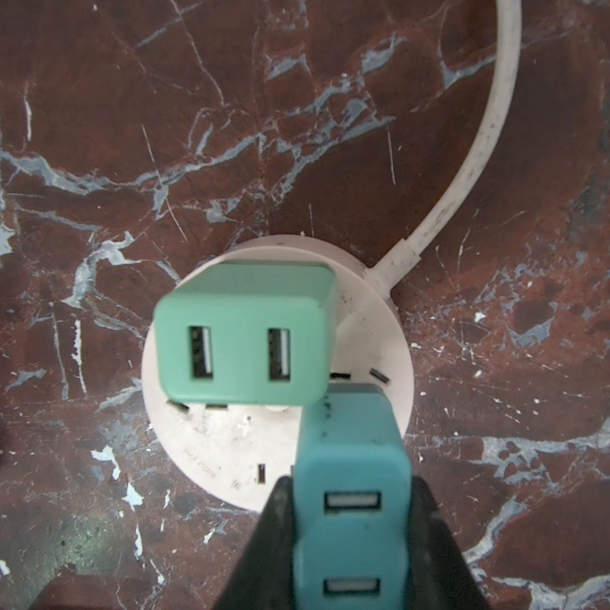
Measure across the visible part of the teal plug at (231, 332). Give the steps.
Physical size ≈ 4.1 cm
Edge pixels: (154, 332), (334, 334)
Apparent size = √((334 − 154)² + (334 − 332)²) = 180 px
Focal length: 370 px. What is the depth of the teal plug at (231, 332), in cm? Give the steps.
Distance from the camera = focal length × physical size ÷ apparent size = 370 × 4.1 ÷ 180 = 8.4 cm
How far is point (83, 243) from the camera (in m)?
0.157
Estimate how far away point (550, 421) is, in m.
0.171
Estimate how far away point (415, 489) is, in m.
0.081
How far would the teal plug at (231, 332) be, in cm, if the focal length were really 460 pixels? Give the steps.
Distance from the camera = focal length × physical size ÷ apparent size = 460 × 4.1 ÷ 180 = 10.5 cm
